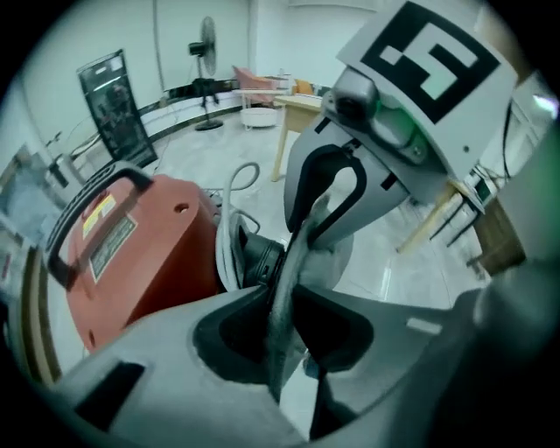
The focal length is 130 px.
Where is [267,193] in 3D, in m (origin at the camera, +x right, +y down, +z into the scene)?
(-0.075, -0.149, 0.738)

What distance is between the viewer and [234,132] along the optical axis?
4.311 ft

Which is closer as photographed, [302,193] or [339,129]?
[339,129]

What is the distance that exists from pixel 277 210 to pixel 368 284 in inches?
21.75

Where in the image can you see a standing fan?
(206, 60)

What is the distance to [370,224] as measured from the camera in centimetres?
67.8

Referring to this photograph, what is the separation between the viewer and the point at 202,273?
8.5cm

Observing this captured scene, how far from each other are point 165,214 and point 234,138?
1444 mm

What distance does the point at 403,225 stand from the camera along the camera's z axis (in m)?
0.70

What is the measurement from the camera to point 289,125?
522 millimetres

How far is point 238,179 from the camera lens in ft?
2.60

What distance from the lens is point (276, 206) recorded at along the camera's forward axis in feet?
2.25

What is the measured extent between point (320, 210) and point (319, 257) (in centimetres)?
5.1

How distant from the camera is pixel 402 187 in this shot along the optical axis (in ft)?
0.23

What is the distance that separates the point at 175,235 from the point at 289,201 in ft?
0.33

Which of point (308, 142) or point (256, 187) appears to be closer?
point (308, 142)

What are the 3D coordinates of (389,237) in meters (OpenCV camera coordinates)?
(0.632, 0.102, 0.634)

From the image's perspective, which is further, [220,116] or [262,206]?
[220,116]
